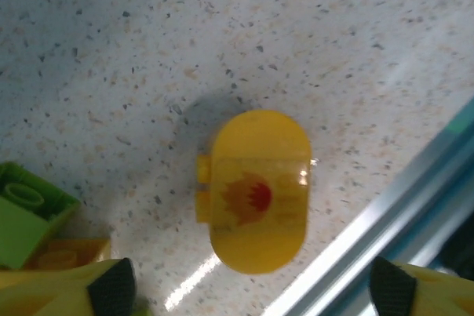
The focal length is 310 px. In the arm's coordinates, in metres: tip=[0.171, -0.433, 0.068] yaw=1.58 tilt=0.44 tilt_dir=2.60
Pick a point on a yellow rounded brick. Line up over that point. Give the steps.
Yellow rounded brick: at (252, 192)
Spot straight below the gripper: (239, 250)
Gap right in the picture ~ 0.004 m
Gap up in the picture ~ 0.022 m
Picture right, in the arm's axes = (cos(yaw), sin(yaw)) = (cos(1.58), sin(1.58)) = (-0.009, 1.000)
Picture up, in the arm's axes = (-sin(yaw), cos(yaw)) = (-1.000, -0.009)
Move = gap right * picture right + gap up * picture up = 0.004 * (-0.009, 1.000) + 0.022 * (-1.000, -0.009) = (-0.022, 0.004) m
New position = tip + move = (0.171, -0.433) + (-0.022, 0.004) = (0.149, -0.429) m
Distance to move = sqrt((-0.022)**2 + 0.004**2) = 0.022 m
Lined up to begin with (within 0.02 m)? 0.022 >= 0.02, so no
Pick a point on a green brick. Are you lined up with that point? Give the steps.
Green brick: at (24, 219)
Spot straight below the gripper: (239, 250)
Gap right in the picture ~ -0.072 m
Gap up in the picture ~ 0.016 m
Picture right, in the arm's axes = (cos(yaw), sin(yaw)) = (cos(1.58), sin(1.58)) = (-0.009, 1.000)
Picture up, in the arm's axes = (-sin(yaw), cos(yaw)) = (-1.000, -0.009)
Move = gap right * picture right + gap up * picture up = -0.072 * (-0.009, 1.000) + 0.016 * (-1.000, -0.009) = (-0.015, -0.072) m
New position = tip + move = (0.171, -0.433) + (-0.015, -0.072) = (0.156, -0.505) m
Distance to move = sqrt((-0.015)**2 + (-0.072)**2) = 0.074 m
Lined up (within 0.02 m)? 0.074 >= 0.02, so no
